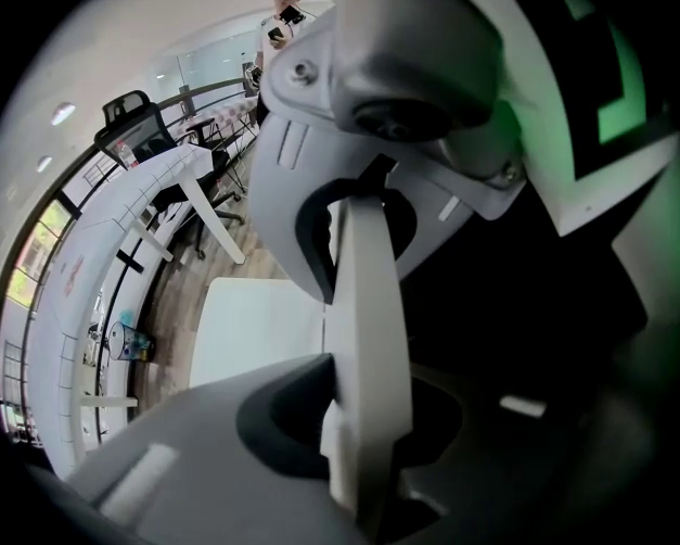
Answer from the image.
What depth would a depth sensor at the camera report for point (243, 274)? Give it in metres.
Roughly 0.927 m.
Camera distance of point (411, 241)? Give it in metres.
Approximately 0.094 m.
How far from the camera would you say point (360, 198) is? Give it in metres.
Maybe 0.076 m.
how about the white backrest seen at (364, 288), is it farther than 0.026 m from the camera
Return a boolean.
True
Which is further into the scene, point (240, 223) or point (430, 198)?
Point (240, 223) lies farther out.
Not the pixel distance, the real one: how far is point (360, 198) from the white backrest seen at (364, 288)? Give it in metres.
Approximately 0.045 m.
